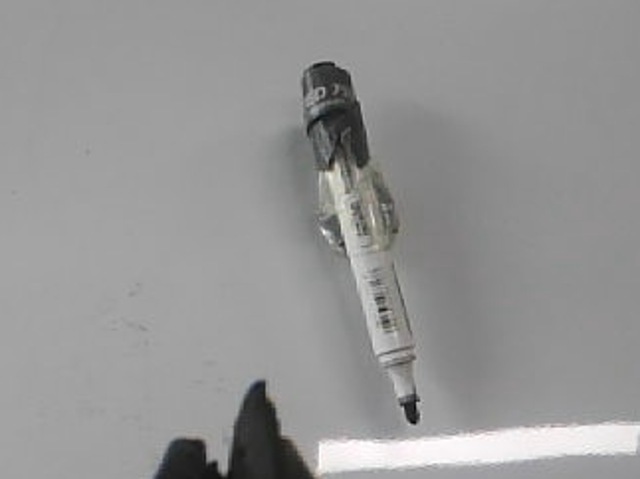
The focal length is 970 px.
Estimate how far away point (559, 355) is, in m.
0.36
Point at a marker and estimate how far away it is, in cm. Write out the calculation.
Position in the image: (359, 222)
Endpoints: (319, 65), (407, 418)
Size in the image = √((407 − 319)² + (418 − 65)²) = 364 px
Actual size ≈ 13.3 cm
Depth = focal length × actual size / size in the image = 970 × 13.3 / 364 = 35.4 cm
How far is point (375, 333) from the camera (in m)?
0.35
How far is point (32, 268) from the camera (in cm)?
37.6
